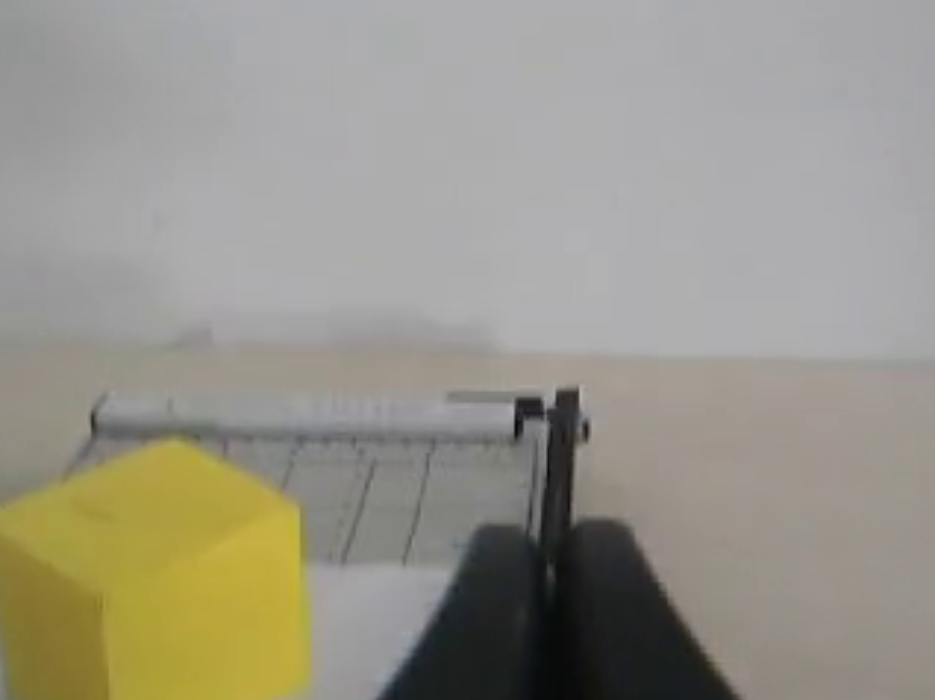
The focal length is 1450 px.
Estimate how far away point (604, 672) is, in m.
0.092
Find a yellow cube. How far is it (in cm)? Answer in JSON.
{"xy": [148, 601], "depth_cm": 37.0}
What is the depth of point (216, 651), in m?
0.389
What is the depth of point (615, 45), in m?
0.650
